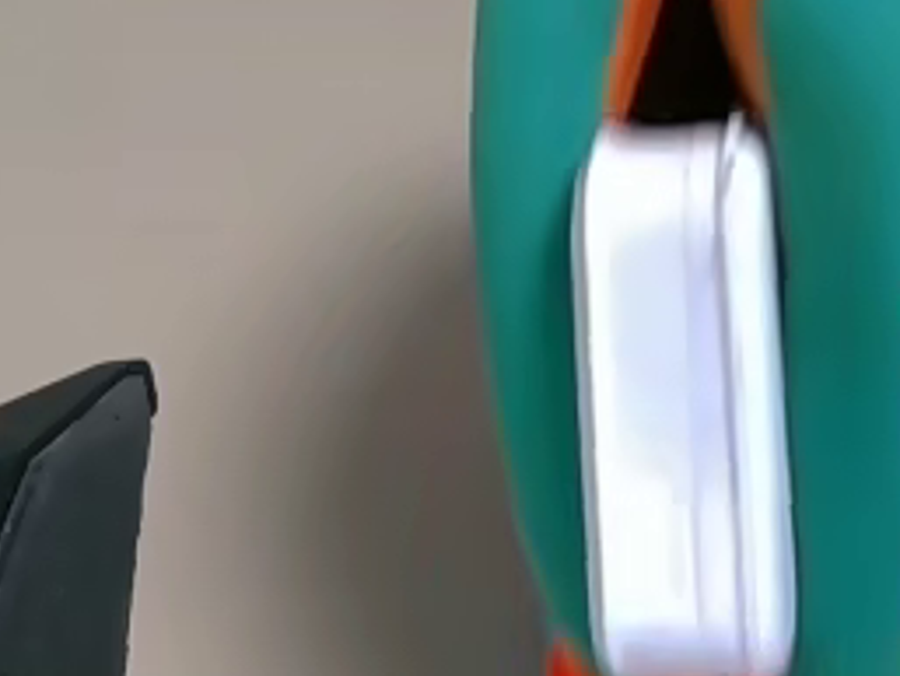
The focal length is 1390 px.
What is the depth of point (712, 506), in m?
0.21
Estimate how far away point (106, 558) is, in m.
0.11
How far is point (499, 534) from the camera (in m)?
0.40
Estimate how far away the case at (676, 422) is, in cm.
20.6
